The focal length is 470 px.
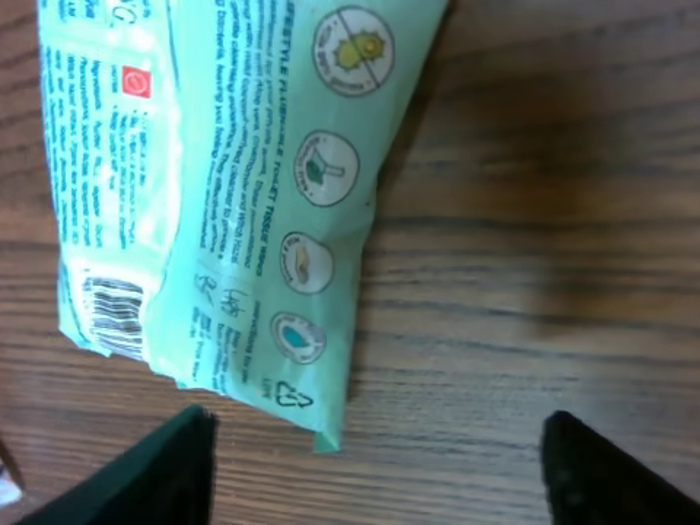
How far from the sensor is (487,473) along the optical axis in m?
0.127

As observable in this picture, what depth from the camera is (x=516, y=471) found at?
0.124 metres

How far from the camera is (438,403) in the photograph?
0.124 metres

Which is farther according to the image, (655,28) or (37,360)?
(37,360)

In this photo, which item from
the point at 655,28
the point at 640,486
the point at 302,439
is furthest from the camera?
the point at 302,439

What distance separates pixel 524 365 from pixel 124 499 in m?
0.087

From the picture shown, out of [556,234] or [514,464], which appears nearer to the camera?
[556,234]

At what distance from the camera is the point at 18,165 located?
5.43 inches

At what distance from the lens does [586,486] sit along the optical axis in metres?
0.073

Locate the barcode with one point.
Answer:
(114, 309)

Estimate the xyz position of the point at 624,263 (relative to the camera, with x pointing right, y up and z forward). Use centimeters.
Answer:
(6.0, 0.0, 9.7)

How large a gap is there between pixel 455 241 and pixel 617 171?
0.037 meters

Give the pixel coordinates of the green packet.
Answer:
(220, 190)

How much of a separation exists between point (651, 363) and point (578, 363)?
1.6 centimetres

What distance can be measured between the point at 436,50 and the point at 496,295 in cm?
5.5

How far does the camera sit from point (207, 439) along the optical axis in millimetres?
95

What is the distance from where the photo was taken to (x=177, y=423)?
8.6 centimetres

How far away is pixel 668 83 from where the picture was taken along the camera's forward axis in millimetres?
84

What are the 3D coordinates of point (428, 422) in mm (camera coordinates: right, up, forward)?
(21, -43, 127)
